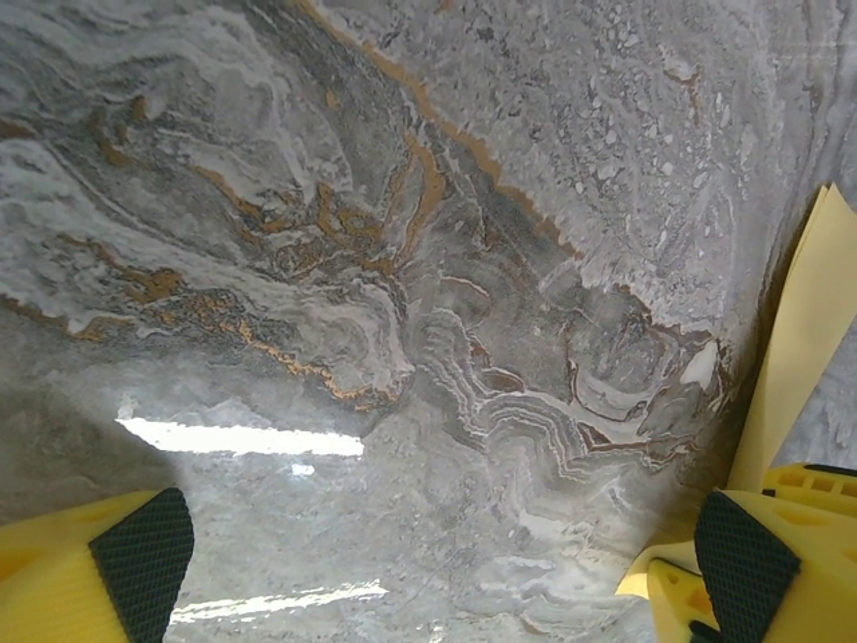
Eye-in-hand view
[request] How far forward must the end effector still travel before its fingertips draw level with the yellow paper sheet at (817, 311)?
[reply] about 13.4cm
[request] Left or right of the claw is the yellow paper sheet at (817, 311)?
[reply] right
